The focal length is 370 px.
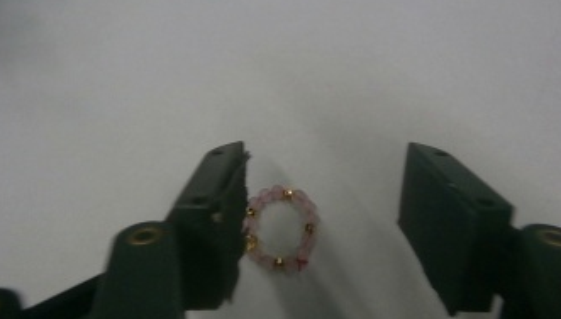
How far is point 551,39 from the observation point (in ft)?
0.494

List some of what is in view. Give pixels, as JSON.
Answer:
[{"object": "small bracelet", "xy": [282, 228]}]

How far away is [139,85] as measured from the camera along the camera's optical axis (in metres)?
0.158

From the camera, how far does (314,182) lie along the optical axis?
12.9 centimetres

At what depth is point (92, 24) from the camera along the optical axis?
7.10 inches

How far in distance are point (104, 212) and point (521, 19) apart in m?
0.188

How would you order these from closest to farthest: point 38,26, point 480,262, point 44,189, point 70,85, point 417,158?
point 480,262
point 417,158
point 44,189
point 70,85
point 38,26

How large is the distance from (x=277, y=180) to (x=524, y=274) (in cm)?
8.3

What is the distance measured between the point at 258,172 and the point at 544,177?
0.098m

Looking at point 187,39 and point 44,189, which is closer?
point 44,189

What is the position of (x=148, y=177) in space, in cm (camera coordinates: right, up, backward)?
(-4.8, -0.6, -13.6)

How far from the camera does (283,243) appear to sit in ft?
0.392

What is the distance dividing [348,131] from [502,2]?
3.96 inches

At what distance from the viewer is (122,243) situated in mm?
64

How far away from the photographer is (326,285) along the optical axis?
11.2cm

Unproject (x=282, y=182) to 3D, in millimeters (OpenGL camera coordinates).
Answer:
(1, -8, -130)

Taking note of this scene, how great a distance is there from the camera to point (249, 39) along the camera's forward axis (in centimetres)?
16.6
